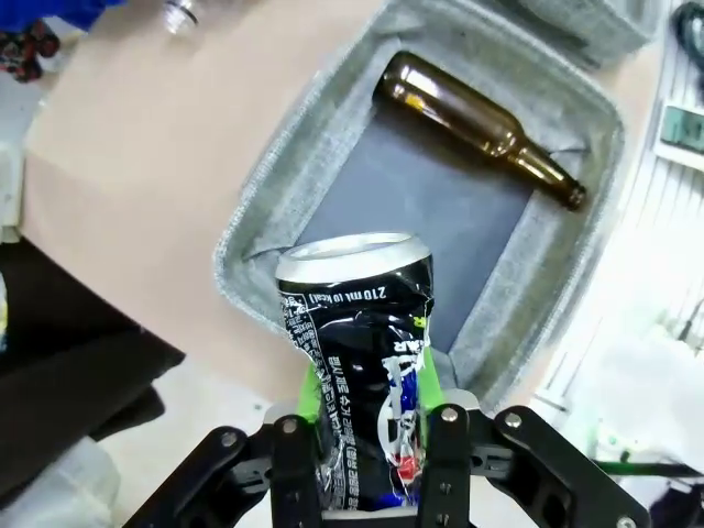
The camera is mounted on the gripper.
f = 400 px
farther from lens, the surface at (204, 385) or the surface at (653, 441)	The surface at (204, 385)
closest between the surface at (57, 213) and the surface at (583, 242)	The surface at (583, 242)
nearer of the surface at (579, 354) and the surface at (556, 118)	The surface at (556, 118)
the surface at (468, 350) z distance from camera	328 millimeters
